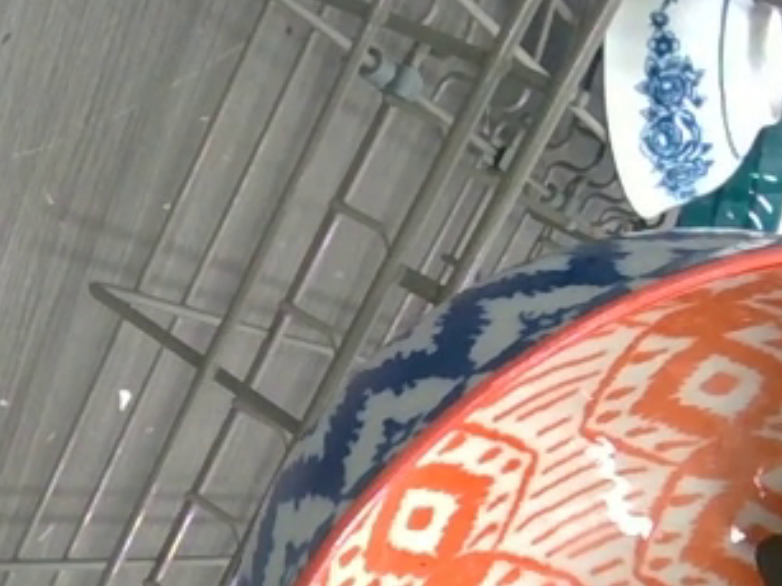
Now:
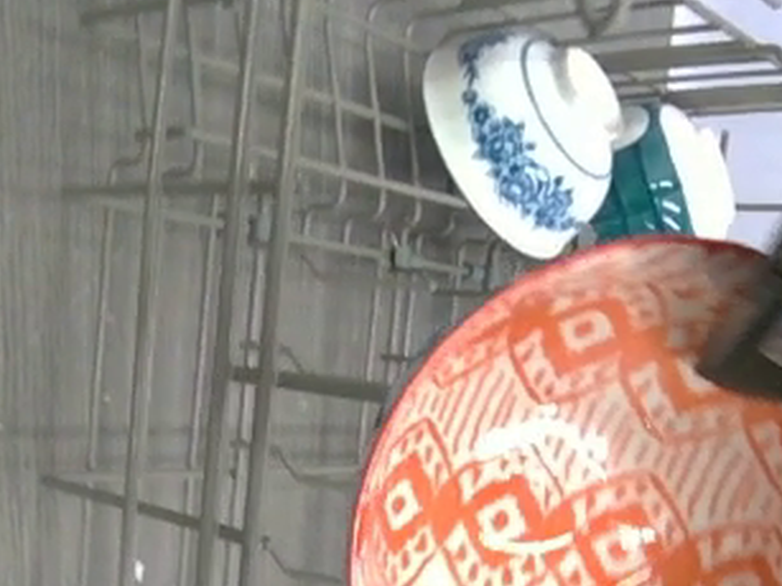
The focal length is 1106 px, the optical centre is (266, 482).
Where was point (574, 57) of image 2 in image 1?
[773, 19]
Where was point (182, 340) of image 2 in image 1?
[261, 166]
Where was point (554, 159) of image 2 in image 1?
[713, 124]
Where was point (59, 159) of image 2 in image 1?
out of view
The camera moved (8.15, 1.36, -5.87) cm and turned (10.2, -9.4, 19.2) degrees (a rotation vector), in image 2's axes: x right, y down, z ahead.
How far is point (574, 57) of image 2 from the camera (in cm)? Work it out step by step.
In image 1: (773, 19)
Lens distortion: small
With the camera's turn undone = (773, 19) rotated by (-10.2, 9.4, -19.2) degrees = (806, 39)
Shift in x = 806 - 574 = 232 px
Pixels from centre = 806 - 266 = 540 px
Depth = (focal length · move right - pixels from centre · move ahead) / shift = (1106 · 8.15 - 540 · (-5.87)) / 232 = (9013.9 - (-3169.8)) / 232 = 12183.7 / 232 = 52.5 cm
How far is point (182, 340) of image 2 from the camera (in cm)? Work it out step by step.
In image 1: (261, 166)
Lens distortion: small
With the camera's turn undone = (261, 166) rotated by (-10.2, 9.4, -19.2) degrees = (369, 355)
Shift in x = 369 - 182 = 187 px
Pixels from centre = 369 - 266 = 103 px
Depth = (focal length · move right - pixels from centre · move ahead) / shift = (1106 · 8.15 - 103 · (-5.87)) / 187 = (9013.9 - (-604.61)) / 187 = 9618.51 / 187 = 51.4 cm
